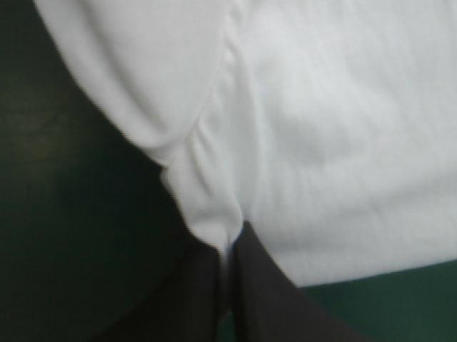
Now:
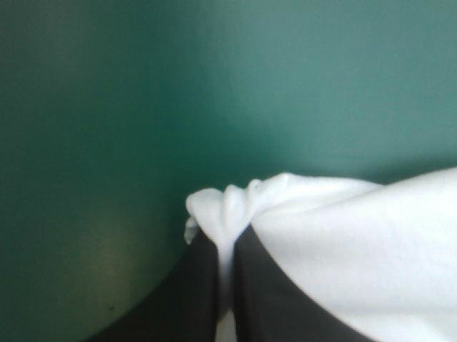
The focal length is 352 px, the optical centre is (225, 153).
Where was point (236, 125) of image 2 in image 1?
out of view
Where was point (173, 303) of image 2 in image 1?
on the gripper
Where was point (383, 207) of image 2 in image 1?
out of view
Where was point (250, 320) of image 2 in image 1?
on the gripper
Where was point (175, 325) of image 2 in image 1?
on the gripper
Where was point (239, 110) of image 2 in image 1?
out of view
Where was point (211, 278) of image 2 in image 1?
on the gripper
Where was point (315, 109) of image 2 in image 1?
out of view
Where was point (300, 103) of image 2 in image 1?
out of view
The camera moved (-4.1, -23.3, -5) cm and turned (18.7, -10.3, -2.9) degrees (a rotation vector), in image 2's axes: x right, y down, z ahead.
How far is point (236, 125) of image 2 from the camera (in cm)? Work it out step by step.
In image 1: out of view, so can't triangulate
Depth: about 15.7 cm
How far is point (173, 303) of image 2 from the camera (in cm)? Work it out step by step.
In image 1: it moves with the camera, so can't triangulate
Depth: about 7.1 cm
